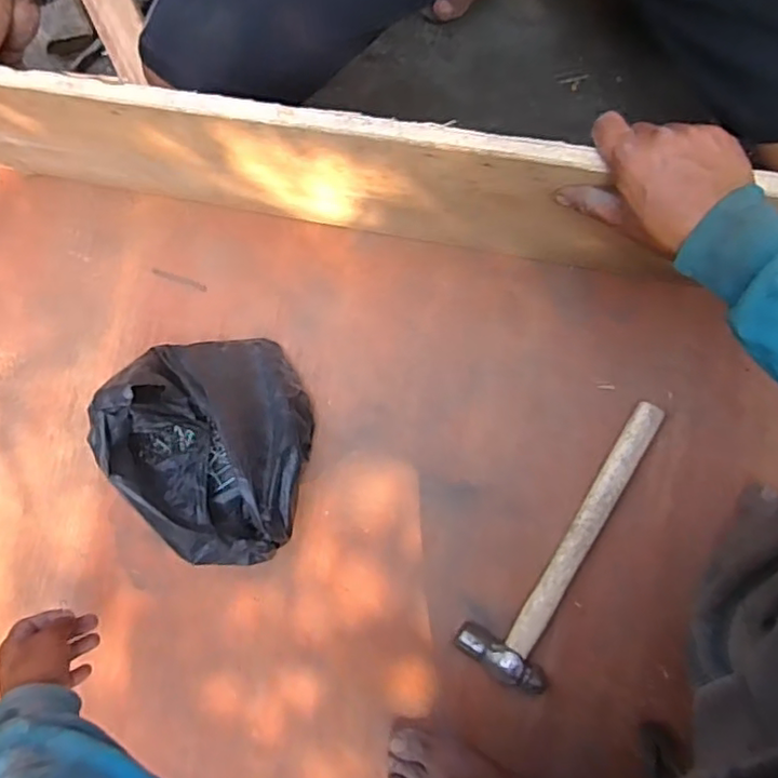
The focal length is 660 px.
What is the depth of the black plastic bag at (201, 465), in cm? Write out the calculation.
Opposite edges: (87, 440), (313, 440)
Physical size across the view: about 23.6 cm
Size in pixels = 313 - 87 = 226 px
Distance from the camera = focal length * physical size / size in pixels = 660 * 23.6 / 226 = 68.9 cm
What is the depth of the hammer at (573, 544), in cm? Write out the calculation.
Opposite edges: (639, 402), (514, 686)
Physical size across the view: about 31.8 cm
Size in pixels = sqrt((639 - 514)^2 + (686 - 402)^2) = 310 px
Distance from the camera = focal length * physical size / size in pixels = 660 * 31.8 / 310 = 67.7 cm
